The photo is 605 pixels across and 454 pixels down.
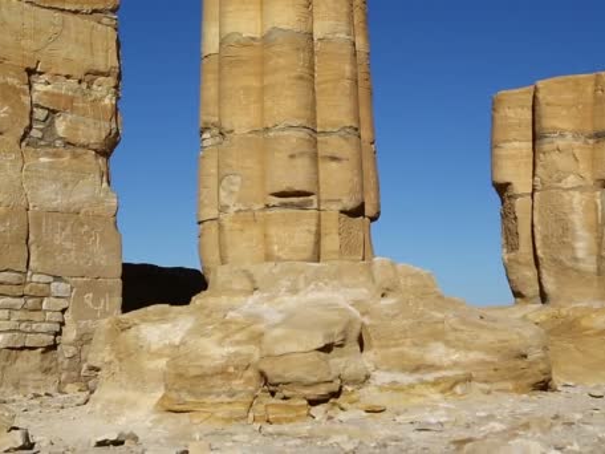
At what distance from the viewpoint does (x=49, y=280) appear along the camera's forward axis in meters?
10.4

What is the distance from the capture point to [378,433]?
651 centimetres

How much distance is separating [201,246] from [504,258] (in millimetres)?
4651

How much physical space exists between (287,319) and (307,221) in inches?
69.8

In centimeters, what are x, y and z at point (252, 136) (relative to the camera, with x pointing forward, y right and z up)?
(957, -50, 92)

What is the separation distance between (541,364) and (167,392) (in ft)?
10.6

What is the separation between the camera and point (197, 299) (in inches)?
353

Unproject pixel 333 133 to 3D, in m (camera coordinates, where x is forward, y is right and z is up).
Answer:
(9.62, 0.32, 0.95)

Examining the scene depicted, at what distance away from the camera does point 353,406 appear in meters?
7.35

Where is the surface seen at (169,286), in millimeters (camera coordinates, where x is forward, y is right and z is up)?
(15833, -2221, -984)

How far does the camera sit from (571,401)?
7834mm

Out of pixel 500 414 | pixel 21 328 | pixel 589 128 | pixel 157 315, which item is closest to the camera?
pixel 500 414

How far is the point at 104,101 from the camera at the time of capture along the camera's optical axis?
11209 mm

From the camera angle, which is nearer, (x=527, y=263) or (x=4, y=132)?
(x=4, y=132)

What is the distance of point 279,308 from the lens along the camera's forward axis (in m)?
8.14

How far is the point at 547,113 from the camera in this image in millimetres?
12156

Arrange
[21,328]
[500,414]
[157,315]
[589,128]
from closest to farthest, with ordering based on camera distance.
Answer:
[500,414] → [157,315] → [21,328] → [589,128]

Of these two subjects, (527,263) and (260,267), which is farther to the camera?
(527,263)

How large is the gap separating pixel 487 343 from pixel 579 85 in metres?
5.36

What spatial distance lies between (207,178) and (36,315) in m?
2.36

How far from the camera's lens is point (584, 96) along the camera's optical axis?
12.0m

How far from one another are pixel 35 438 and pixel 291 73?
4346 mm
